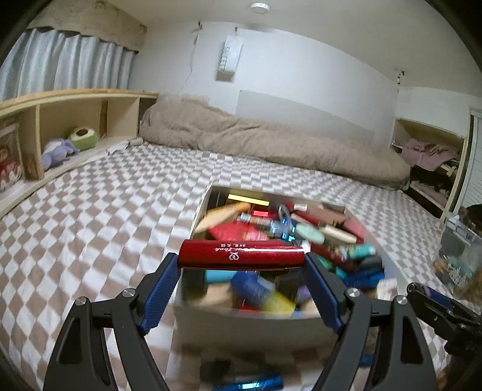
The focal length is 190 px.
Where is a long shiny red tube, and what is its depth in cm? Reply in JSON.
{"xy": [198, 254], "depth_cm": 11.4}
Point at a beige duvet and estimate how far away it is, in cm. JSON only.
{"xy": [184, 122], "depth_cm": 92.2}
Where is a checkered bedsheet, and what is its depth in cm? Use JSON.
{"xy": [101, 227], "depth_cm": 30.8}
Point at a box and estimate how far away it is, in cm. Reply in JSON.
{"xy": [216, 326], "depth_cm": 13.8}
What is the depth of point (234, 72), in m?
0.98
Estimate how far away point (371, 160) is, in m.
0.97
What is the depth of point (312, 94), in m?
1.09
